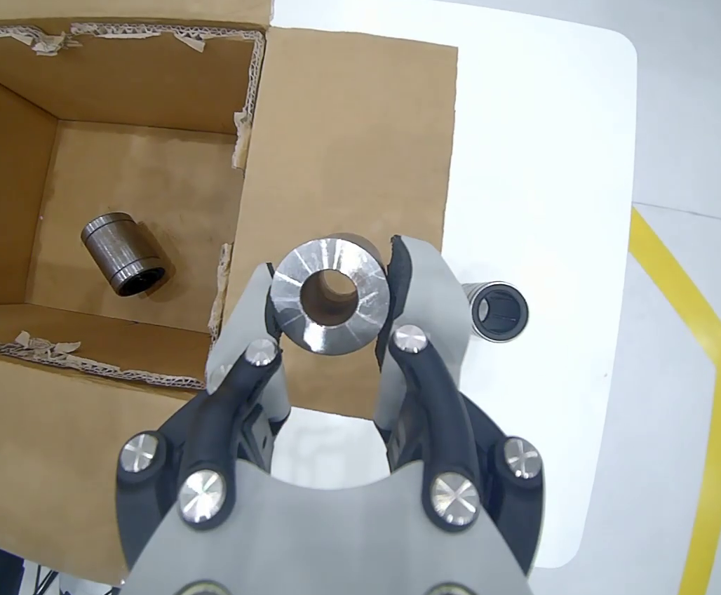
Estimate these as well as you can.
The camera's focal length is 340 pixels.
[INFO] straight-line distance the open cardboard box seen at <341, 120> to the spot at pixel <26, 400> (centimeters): 25.8
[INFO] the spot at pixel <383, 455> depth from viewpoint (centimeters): 36.0
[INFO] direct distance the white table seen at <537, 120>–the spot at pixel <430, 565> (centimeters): 42.0
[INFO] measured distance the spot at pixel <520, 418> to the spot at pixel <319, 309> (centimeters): 32.8
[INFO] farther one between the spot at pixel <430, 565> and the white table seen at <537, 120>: white table seen at <537, 120>
